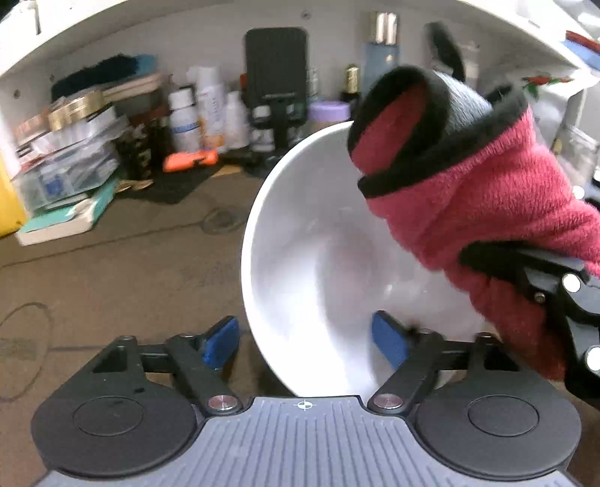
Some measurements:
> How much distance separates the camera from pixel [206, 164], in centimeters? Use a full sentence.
From where the picture was taken, pixel [206, 164] is about 30.6 centimeters away.
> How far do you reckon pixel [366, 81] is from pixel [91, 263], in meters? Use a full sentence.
Pixel [366, 81] and pixel [91, 263] sit about 0.427 meters from each other.
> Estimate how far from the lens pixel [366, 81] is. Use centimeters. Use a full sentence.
Looking through the camera, pixel [366, 81] is about 36.3 centimeters away.
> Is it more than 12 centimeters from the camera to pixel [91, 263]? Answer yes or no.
Yes
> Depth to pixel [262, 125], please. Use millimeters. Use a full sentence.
From where the picture was taken, pixel [262, 125] is about 287 millimeters away.
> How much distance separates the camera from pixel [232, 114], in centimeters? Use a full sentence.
In this image, the depth of pixel [232, 114] is roughly 31.9 centimeters.
